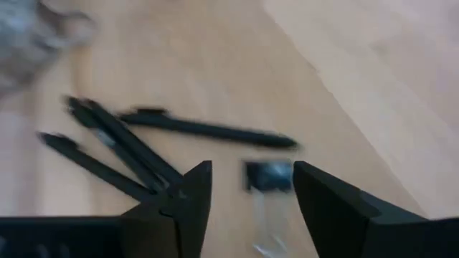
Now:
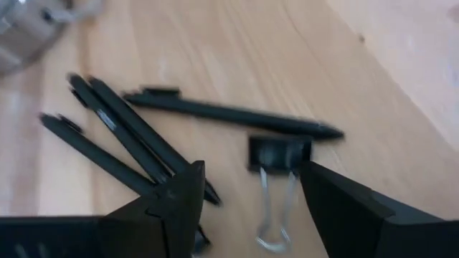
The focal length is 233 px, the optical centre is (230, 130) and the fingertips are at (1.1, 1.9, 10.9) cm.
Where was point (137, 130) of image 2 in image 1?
[132, 145]
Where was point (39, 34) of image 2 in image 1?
[33, 59]
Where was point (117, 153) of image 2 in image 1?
[114, 165]
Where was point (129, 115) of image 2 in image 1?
[124, 132]
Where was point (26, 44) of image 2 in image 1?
[22, 68]
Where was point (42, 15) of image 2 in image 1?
[36, 41]
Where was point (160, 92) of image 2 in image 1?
[150, 111]
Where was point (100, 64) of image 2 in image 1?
[94, 87]
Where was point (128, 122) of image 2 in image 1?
[123, 139]
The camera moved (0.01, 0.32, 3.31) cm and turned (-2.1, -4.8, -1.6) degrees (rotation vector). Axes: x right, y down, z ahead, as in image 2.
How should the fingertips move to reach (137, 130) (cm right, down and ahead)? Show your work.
Same point in image 1: (132, 145)
Lens distortion: small
Without the rotation = (132, 145) rotated by (2.1, 4.8, 1.6) degrees = (154, 134)
Disparity in x = 154 - 137 = 17 px
Pixels from centre = 154 - 230 = -76 px
Depth = (focal length * move right - pixels from centre * move ahead) / disparity = (233 * 0.01 - (-76) * 3.31) / 17 = (2.33 - (-251.56)) / 17 = 253.89 / 17 = 14.9 cm
Right of the camera = (x - centre x) * depth / focal length = (137 - 230) * 14.9 / 233 = -5.9 cm
Down from the camera = (y - centre y) * depth / focal length = (130 - 130) * 14.9 / 233 = 0.0 cm
Offset = (right, down, depth) - fingertips = (-5.9, 0.0, 14.9) - (1.1, 1.9, 10.9) = (-7.0, -1.9, 4.0) cm
If I closed now, would that point be between the fingertips? no
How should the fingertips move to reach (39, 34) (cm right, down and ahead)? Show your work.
Same point in image 1: (33, 59)
Lens distortion: small
Without the rotation = (33, 59) rotated by (2.1, 4.8, 1.6) degrees = (64, 49)
Disparity in x = 64 - 39 = 25 px
Pixels from centre = 64 - 230 = -166 px
Depth = (focal length * move right - pixels from centre * move ahead) / disparity = (233 * 0.01 - (-166) * 3.31) / 25 = (2.33 - (-549.46)) / 25 = 551.79 / 25 = 22.1 cm
Right of the camera ≈ -18.4 cm
Down from the camera ≈ -9.1 cm
Offset = (right, down, depth) - fingertips = (-18.4, -9.1, 22.1) - (1.1, 1.9, 10.9) = (-19.5, -11.0, 11.2) cm
If I closed now, would that point be between the fingertips? no
